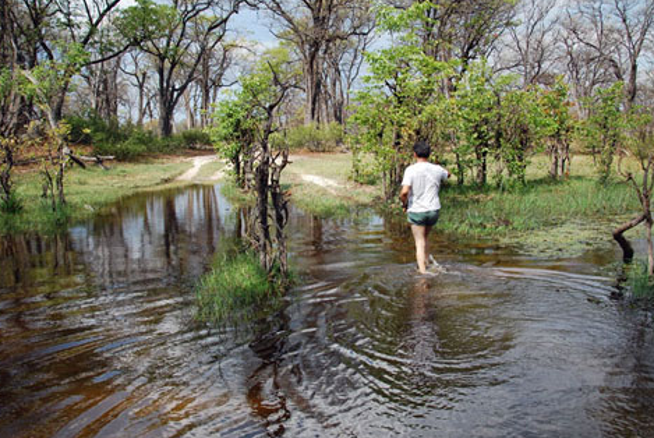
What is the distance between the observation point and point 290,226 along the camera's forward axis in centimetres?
1206

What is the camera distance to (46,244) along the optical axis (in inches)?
399

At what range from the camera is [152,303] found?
251 inches

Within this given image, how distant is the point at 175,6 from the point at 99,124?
34.8 feet

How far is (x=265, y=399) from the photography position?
393 centimetres

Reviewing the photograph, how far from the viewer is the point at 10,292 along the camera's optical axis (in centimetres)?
691

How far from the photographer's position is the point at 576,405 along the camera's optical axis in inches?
147

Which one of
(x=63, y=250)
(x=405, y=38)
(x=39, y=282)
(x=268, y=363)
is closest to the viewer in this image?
(x=268, y=363)

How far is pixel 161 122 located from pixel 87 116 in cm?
624

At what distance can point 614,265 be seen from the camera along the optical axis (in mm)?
7536

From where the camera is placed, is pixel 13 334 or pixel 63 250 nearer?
pixel 13 334

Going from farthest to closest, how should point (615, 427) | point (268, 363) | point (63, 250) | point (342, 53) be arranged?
point (342, 53), point (63, 250), point (268, 363), point (615, 427)

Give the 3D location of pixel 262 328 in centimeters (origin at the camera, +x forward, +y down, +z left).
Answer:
(541, 112, 66)

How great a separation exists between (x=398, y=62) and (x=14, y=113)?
392 inches

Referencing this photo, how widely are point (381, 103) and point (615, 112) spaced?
8169 millimetres

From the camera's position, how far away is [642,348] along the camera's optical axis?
4677 millimetres

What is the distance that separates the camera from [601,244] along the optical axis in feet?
29.2

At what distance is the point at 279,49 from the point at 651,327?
4831 cm

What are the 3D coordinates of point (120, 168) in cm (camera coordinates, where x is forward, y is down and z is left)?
(2809, -275, 1113)

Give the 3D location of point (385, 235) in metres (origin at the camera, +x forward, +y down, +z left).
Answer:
(10.60, 0.32, -1.18)

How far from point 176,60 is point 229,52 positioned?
57.5ft

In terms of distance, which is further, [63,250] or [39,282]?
[63,250]

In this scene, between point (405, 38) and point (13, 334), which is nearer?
point (13, 334)
